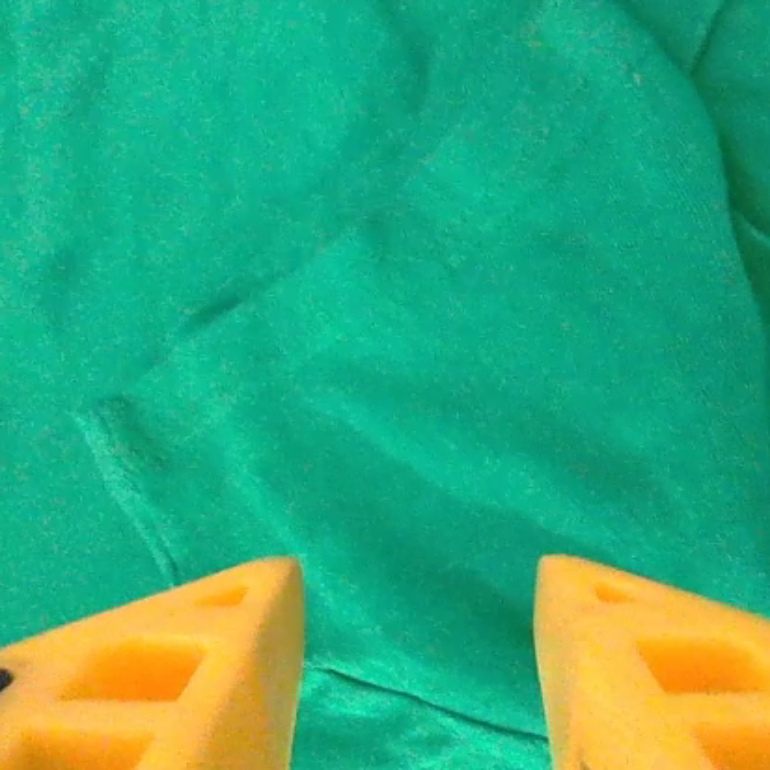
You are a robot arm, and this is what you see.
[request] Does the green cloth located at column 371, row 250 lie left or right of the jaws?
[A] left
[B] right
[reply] A
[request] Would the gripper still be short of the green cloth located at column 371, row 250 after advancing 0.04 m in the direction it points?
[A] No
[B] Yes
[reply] B
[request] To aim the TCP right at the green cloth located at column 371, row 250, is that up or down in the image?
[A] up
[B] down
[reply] A
